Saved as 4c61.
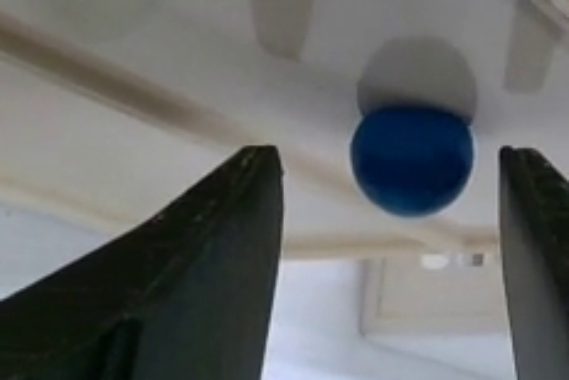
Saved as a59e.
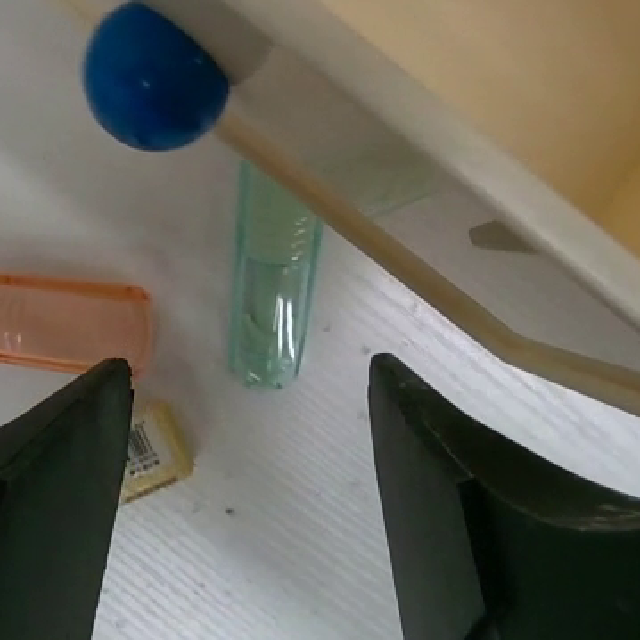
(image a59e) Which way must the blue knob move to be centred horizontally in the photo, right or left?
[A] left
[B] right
B
